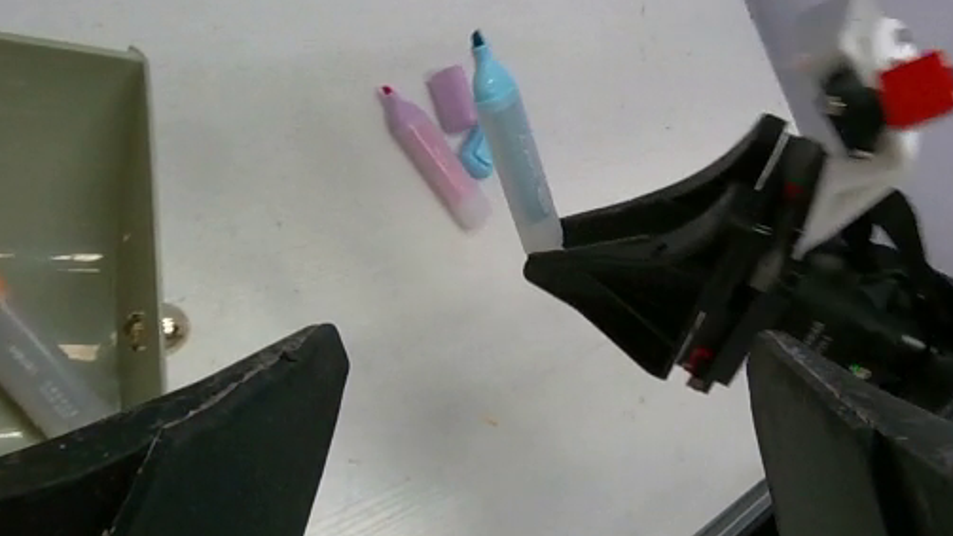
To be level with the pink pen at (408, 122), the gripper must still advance 277 mm.
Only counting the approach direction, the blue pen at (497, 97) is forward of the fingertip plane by 166 mm.
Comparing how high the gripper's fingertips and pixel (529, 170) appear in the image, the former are lower.
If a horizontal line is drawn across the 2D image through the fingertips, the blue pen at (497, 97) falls above it.
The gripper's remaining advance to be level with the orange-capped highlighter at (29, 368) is 82 mm.
